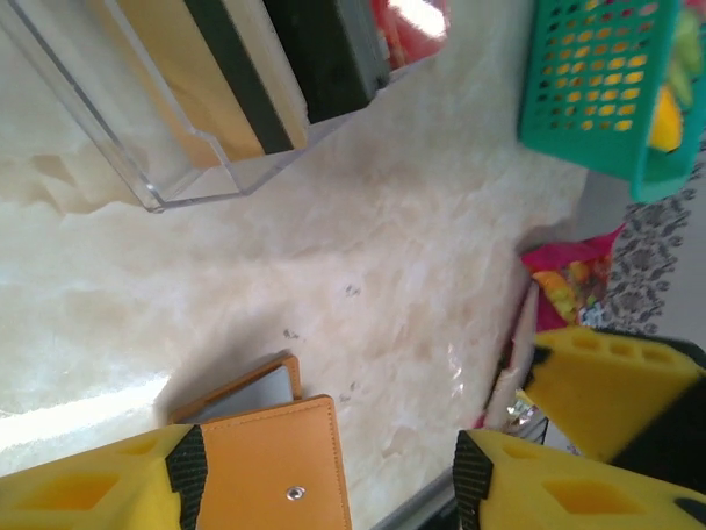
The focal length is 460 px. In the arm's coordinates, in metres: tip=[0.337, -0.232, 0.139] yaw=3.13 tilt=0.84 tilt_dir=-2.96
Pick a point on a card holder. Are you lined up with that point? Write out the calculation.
Card holder: pixel (273, 502)
Spot straight below the gripper: (89, 304)
Error right in the image: about 0.055 m
Error up in the image: about -0.109 m
Image right, in the arm's axes = (cos(yaw), sin(yaw)) = (cos(3.13), sin(3.13)) = (-1.000, 0.012)
Image up, in the arm's axes = (-sin(yaw), cos(yaw)) = (-0.012, -1.000)
Move = error right * image right + error up * image up = 0.055 * (-1.000, 0.012) + (-0.109) * (-0.012, -1.000) = (-0.054, 0.110) m
New position = tip + move = (0.337, -0.232) + (-0.054, 0.110) = (0.283, -0.122) m
Distance to move = sqrt((-0.054)^2 + 0.110^2) = 0.123 m
Lined up (within 0.02 m)? 0.123 >= 0.02, so no
